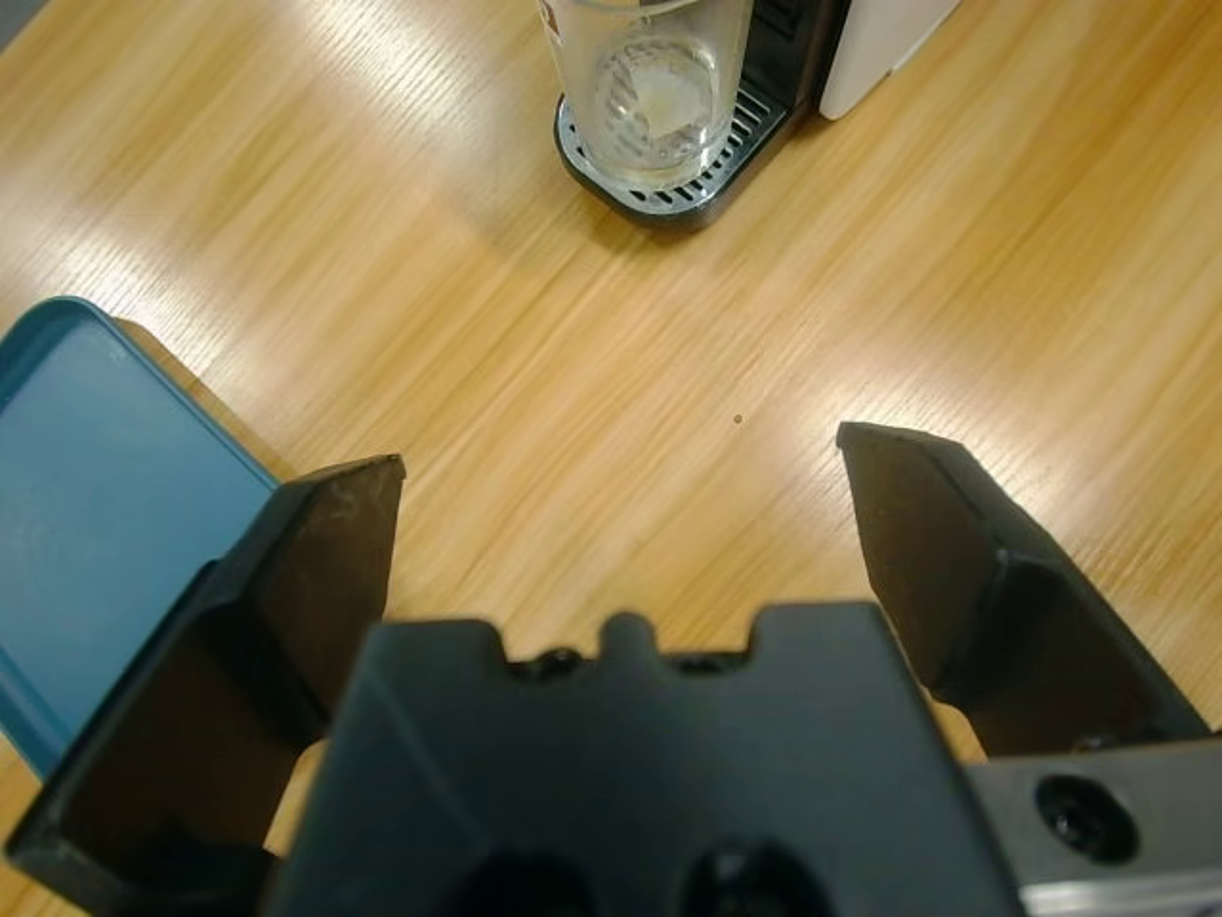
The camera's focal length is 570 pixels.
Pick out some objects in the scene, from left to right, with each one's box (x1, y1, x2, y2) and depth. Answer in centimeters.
- blue tray: [0, 298, 277, 776], 27.0 cm
- clear glass cup: [538, 0, 752, 189], 17.9 cm
- black coffee machine: [554, 0, 959, 229], 21.1 cm

